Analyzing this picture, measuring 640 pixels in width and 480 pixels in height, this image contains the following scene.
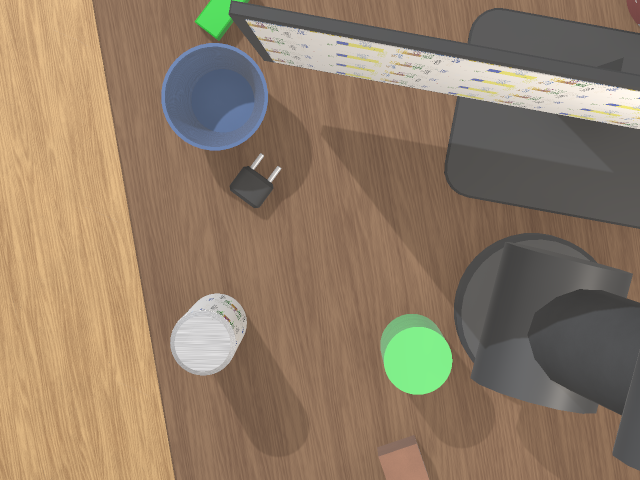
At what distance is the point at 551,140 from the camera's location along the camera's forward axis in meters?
1.140

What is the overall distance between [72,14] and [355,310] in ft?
3.482

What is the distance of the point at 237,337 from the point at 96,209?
3.462 ft

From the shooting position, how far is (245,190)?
1.133m

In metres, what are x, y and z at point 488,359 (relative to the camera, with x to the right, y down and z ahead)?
(0.135, 0.096, 1.026)

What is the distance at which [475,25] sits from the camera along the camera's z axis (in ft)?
3.721

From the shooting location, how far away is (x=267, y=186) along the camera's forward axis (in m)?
1.133

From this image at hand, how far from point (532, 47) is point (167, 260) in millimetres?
377

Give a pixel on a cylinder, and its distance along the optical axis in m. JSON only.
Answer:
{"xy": [415, 354], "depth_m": 1.075}

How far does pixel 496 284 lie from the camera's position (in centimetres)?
104.3

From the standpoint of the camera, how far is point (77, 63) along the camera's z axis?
2.044m

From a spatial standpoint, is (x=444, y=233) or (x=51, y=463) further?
(x=51, y=463)

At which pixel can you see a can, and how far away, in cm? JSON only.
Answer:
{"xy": [208, 334], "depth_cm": 103.0}

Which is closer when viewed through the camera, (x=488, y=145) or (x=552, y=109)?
(x=552, y=109)

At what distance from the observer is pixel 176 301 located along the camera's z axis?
3.818 feet

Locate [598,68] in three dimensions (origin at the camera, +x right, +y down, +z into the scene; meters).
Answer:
(0.153, -0.094, 0.704)

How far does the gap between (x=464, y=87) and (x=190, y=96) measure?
12.19 inches

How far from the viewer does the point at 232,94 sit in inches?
45.15

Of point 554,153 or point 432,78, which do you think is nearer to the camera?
point 432,78
